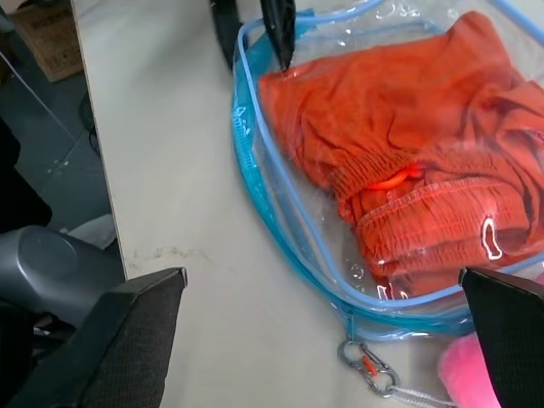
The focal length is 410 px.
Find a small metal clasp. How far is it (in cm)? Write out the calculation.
Pixel: (370, 366)
Opposite edges: (343, 341), (393, 391)
Apparent span = √((393 - 343)² + (391 - 341)²) = 71 px
True span ≈ 3.2 cm
Distance = focal length × true span / apparent span = 410 × 3.2 / 71 = 18.5 cm
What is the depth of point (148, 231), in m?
0.25
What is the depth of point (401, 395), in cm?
18.6
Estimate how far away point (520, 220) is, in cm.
20.4
